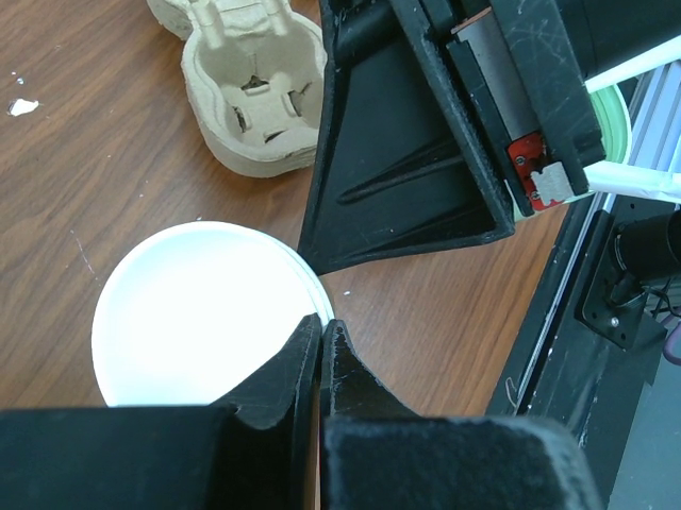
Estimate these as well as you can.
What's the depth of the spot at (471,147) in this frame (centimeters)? 9.7
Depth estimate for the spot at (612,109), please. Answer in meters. 0.266
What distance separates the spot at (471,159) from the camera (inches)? 3.9
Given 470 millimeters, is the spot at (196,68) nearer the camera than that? yes
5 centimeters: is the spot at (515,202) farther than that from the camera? yes
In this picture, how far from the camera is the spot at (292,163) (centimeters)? 28.4
